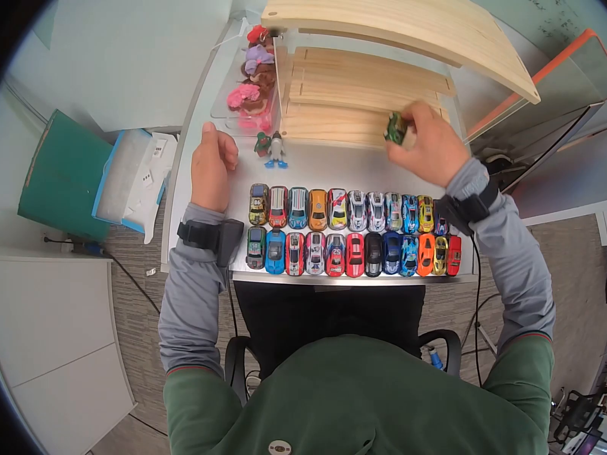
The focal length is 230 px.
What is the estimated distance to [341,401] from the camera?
239 millimetres

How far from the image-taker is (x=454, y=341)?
1.462ft

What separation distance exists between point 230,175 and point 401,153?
0.890 ft

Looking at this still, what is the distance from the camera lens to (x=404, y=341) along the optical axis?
0.50m

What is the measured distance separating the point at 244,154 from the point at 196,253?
0.609 feet

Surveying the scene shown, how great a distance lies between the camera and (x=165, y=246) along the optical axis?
0.36 meters

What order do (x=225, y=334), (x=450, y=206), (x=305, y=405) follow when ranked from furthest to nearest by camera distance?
(x=225, y=334)
(x=450, y=206)
(x=305, y=405)

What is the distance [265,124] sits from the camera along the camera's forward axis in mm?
352

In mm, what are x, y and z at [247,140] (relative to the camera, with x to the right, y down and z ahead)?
(-100, -150, 380)

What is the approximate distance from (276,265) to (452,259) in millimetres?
298

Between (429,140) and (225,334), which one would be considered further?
(225,334)

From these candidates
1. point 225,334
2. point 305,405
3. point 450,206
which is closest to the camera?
point 305,405

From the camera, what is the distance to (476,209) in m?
0.23

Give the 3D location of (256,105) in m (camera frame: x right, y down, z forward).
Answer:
(-0.072, -0.181, 0.308)

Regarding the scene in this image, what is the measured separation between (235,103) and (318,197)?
0.634 ft

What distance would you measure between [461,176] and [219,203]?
12.95 inches

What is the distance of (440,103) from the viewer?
0.38 metres

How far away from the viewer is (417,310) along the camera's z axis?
1.684ft

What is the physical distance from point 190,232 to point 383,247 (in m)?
0.29

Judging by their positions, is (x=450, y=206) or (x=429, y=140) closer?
(x=429, y=140)

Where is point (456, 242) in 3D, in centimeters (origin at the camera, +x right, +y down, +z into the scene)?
(27.2, 2.5, 35.1)

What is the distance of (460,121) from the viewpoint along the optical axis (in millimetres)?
393
